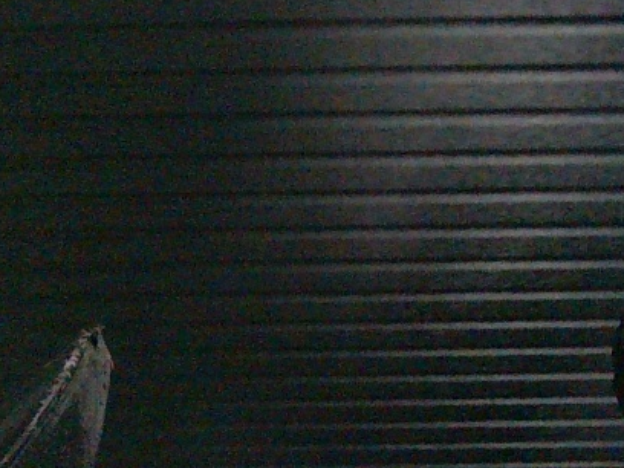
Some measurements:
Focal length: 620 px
**Is the camera closer to pixel (x=269, y=115) than to pixel (x=451, y=364)?**
Yes

**Is pixel (x=326, y=132) at less than 0.7 m from the camera?**
Yes

**Which is nearest the camera out of pixel (x=224, y=210) and pixel (x=283, y=51)?**
Pixel (x=283, y=51)

**How far back from the lens is pixel (x=435, y=239) (metres)?**
0.335 m

**What's the camera's distance to pixel (x=167, y=109) (metres)?**
0.289 m

**Please estimate how far pixel (x=283, y=51) lies from pixel (x=269, y=115). (Unit: metres)**
0.032 m

